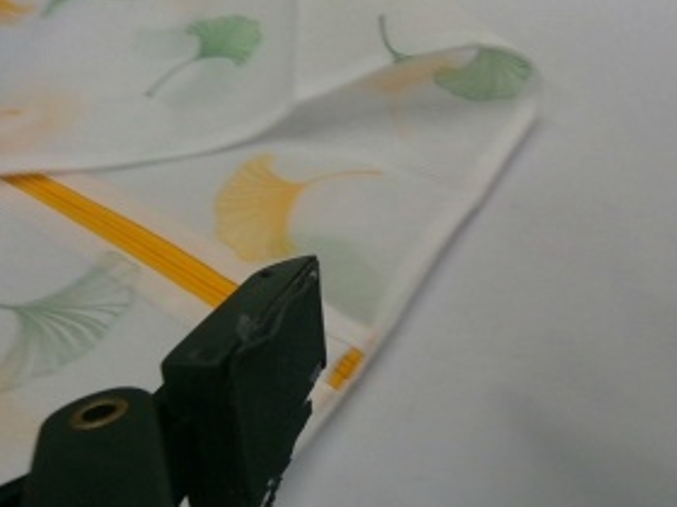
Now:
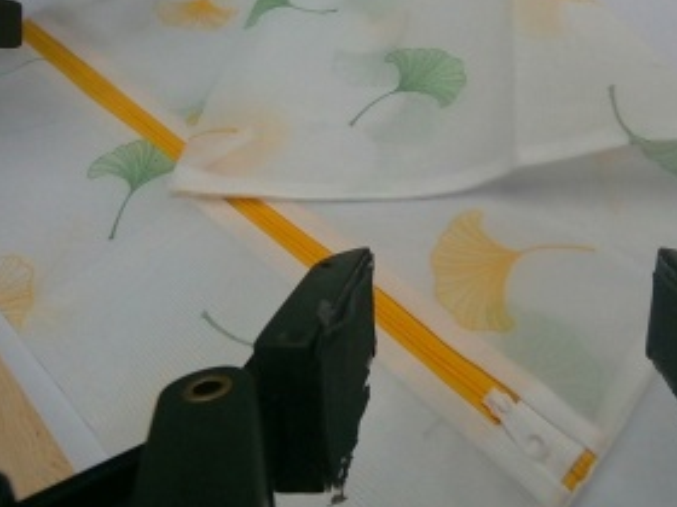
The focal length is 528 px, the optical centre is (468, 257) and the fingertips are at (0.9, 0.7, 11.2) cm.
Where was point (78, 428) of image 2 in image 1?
out of view
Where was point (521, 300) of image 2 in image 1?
[304, 227]
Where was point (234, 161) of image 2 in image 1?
[14, 141]
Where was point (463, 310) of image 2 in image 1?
[244, 244]
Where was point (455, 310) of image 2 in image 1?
[236, 245]
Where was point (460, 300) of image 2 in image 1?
[242, 235]
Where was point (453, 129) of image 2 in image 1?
[246, 83]
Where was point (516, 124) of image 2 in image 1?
[295, 65]
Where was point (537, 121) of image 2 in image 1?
[314, 58]
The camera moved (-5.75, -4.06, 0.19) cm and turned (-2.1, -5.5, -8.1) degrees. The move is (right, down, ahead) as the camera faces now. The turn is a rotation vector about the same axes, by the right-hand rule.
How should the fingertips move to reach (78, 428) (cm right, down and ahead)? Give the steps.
Same point in image 1: out of view, so can't triangulate
Depth ≈ 18.1 cm
Right of the camera = (x − centre x) × depth / focal length = (78 − 468) × 18.1 / 528 = -13.4 cm
Down from the camera = (y − centre y) × depth / focal length = (428 − 257) × 18.1 / 528 = 5.9 cm
Offset = (right, down, depth) − fingertips = (-13.4, 5.9, 18.1) − (0.9, 0.7, 11.2) = (-14.3, 5.2, 6.9) cm
Between the fingers? no
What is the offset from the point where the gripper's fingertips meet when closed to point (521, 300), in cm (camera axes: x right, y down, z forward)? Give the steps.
Same point in image 1: (304, 227)
Lens distortion: small
Corrected for the turn = (304, 227) rotated by (2.1, 5.5, 8.1) degrees = (365, 190)
Disparity in x = 365 − 521 = -156 px
Pixels from centre = 365 − 468 = -103 px
Depth = (focal length × move right − pixels from centre × move ahead) / disparity = (528 × (-5.75) − (-103) × 0.19) / (-156) = (-3036 − (-19.57)) / (-156) = -3016.43 / (-156) = 19.3 cm
Right of the camera = (x − centre x) × depth / focal length = (521 − 468) × 19.3 / 528 = 1.9 cm
Down from the camera = (y − centre y) × depth / focal length = (300 − 257) × 19.3 / 528 = 1.6 cm
Offset = (right, down, depth) − fingertips = (1.9, 1.6, 19.3) − (0.9, 0.7, 11.2) = (1.0, 0.9, 8.1) cm
Between the fingers? no
